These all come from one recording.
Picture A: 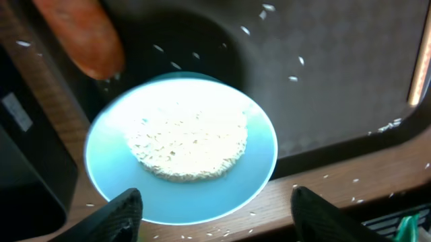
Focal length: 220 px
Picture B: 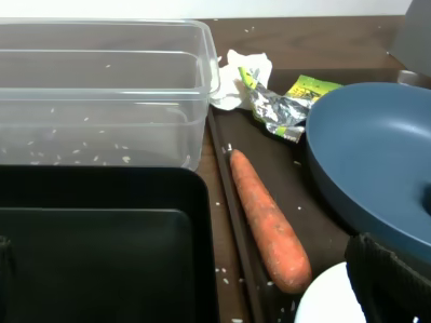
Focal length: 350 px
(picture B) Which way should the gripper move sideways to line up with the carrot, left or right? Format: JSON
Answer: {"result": "right"}
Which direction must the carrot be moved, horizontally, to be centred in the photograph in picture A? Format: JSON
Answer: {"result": "right"}
